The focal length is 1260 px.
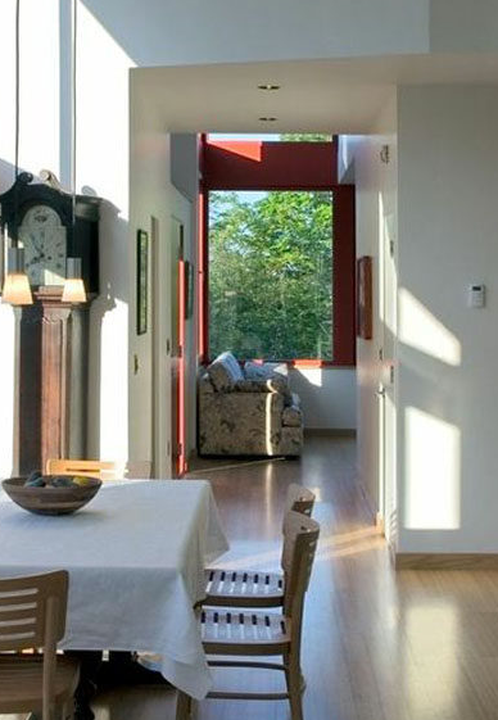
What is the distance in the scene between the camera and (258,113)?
8.39 meters

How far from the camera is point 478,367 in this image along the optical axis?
7.28 meters

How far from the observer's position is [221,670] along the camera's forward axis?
5.36m

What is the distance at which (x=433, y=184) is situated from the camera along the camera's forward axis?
23.9 feet

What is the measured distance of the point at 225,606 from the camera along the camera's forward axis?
4703 mm

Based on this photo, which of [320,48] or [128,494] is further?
[320,48]

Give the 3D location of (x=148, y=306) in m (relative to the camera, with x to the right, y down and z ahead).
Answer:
(-0.64, -0.34, 7.96)

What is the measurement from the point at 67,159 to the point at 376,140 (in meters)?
3.13

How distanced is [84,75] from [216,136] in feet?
25.0

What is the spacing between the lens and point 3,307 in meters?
6.91

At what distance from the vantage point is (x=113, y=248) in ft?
22.6

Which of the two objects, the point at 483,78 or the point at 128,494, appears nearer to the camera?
the point at 128,494

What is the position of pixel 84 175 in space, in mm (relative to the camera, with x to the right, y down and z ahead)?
(-904, -1013, 6834)

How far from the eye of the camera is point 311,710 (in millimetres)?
4900

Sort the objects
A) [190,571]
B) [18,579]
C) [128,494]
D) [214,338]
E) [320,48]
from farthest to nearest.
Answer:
[214,338] > [320,48] > [128,494] > [190,571] > [18,579]

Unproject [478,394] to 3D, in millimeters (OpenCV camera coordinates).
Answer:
(1323, 197, 7284)

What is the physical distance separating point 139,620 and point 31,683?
367mm

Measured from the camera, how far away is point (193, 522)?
179 inches

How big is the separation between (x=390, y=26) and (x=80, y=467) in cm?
269

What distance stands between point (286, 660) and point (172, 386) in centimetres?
568

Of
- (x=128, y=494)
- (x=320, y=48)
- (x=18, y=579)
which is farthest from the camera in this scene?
(x=320, y=48)

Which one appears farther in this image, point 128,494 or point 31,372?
point 31,372

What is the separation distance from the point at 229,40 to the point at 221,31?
64 millimetres
